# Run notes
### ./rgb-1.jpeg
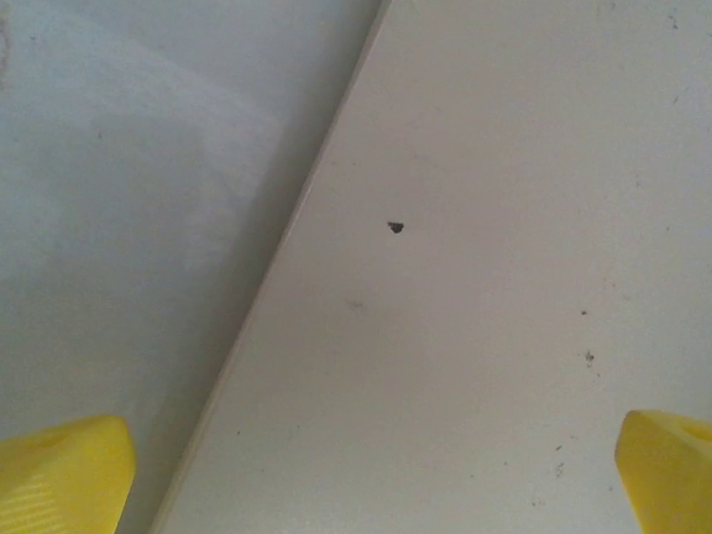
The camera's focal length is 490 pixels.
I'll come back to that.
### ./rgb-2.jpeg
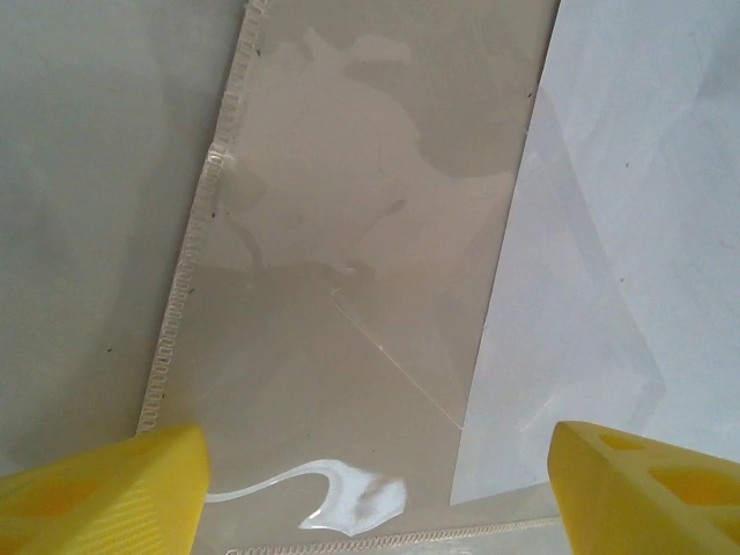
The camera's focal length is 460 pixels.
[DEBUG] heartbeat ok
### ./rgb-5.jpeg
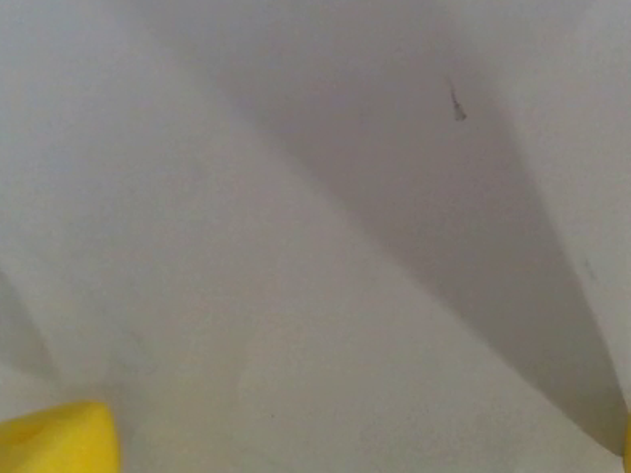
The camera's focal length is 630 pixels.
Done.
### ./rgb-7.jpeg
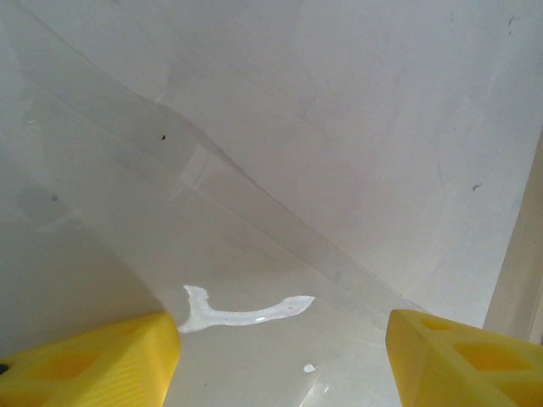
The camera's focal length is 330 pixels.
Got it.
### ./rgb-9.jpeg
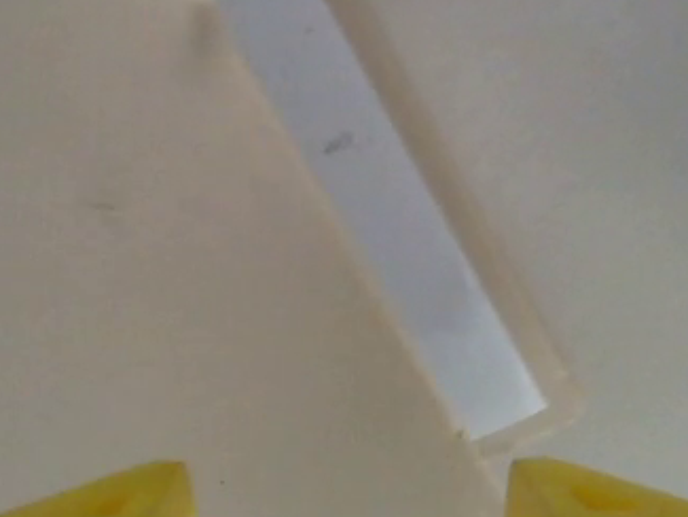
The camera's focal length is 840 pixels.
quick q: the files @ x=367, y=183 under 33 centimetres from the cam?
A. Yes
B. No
A.
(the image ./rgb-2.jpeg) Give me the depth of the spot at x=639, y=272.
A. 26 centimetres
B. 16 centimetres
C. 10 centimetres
B.
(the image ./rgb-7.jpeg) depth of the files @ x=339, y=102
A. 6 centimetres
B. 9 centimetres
B.
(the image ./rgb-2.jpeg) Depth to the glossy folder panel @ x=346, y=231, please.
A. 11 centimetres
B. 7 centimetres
A.
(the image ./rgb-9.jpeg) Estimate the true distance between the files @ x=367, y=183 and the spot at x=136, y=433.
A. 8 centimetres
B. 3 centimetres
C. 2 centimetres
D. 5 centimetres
A.
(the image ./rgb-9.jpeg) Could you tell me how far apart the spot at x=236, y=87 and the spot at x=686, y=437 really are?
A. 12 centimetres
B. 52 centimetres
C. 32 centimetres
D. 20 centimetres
A.
